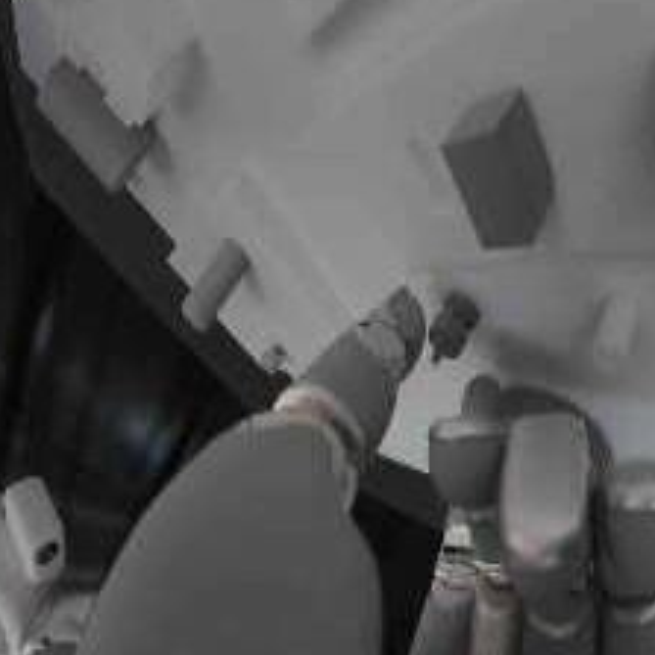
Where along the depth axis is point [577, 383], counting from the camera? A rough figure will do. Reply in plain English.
Approximately 5 inches.
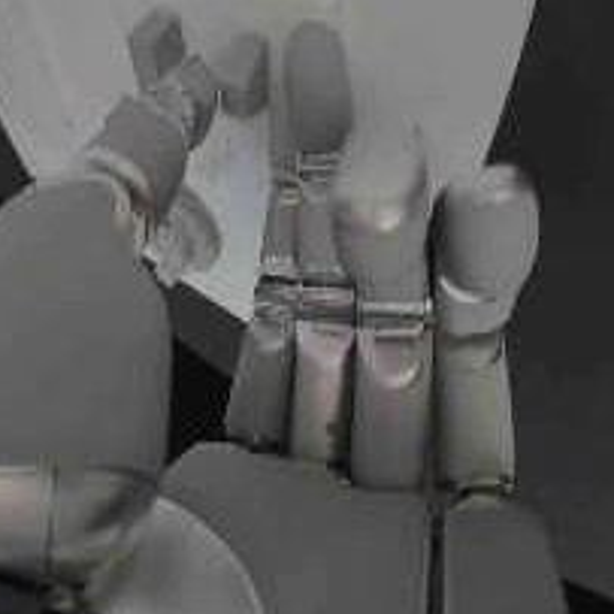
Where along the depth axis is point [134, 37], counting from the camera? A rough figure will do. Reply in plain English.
Approximately 4 inches.
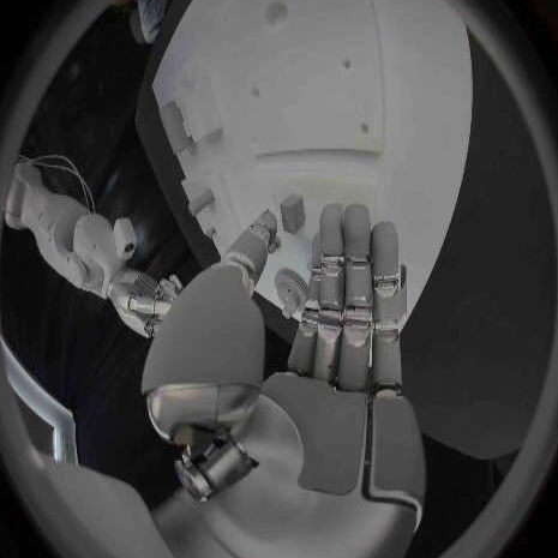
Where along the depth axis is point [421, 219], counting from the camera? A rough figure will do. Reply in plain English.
Approximately 3 inches.
